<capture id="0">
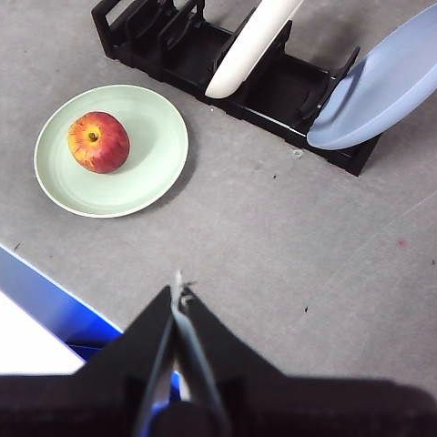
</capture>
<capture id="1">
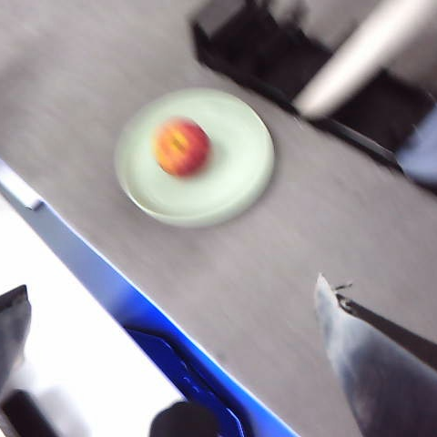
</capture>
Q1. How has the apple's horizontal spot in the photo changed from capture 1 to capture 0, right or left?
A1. left

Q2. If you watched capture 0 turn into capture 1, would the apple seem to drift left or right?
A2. right

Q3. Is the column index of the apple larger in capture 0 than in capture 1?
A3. no

